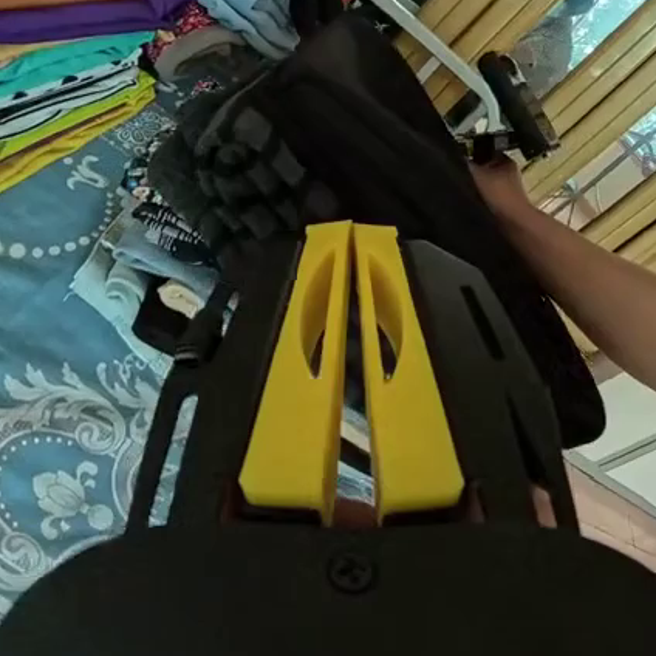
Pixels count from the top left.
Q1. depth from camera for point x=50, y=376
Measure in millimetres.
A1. 556 millimetres, roughly.

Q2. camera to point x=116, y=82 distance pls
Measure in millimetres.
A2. About 688 millimetres from the camera.

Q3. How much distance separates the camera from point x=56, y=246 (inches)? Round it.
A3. Roughly 25 inches.

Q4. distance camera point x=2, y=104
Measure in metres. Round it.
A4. It's roughly 0.48 metres from the lens.

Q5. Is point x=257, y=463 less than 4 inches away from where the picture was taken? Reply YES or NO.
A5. YES

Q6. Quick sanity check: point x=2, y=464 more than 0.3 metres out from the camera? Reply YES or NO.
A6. YES

